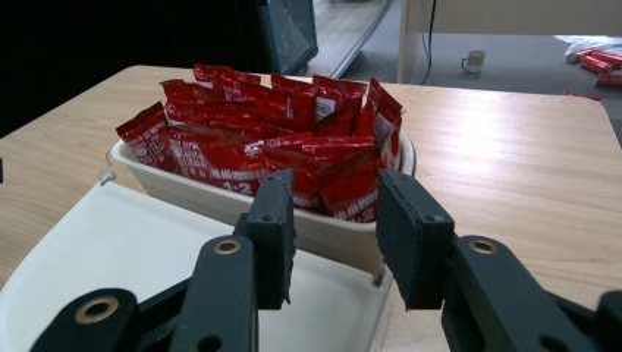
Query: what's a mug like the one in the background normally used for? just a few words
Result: drinking hot drinks
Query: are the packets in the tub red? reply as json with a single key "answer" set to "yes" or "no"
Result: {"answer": "yes"}
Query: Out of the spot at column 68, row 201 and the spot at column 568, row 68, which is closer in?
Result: the spot at column 68, row 201
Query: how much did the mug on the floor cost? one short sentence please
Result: i can't tell the mug's price from this photo.
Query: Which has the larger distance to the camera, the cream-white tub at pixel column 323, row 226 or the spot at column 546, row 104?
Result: The more distant is the spot at column 546, row 104.
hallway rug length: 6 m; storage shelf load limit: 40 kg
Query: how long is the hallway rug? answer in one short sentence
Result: the hallway rug is 6 m long.
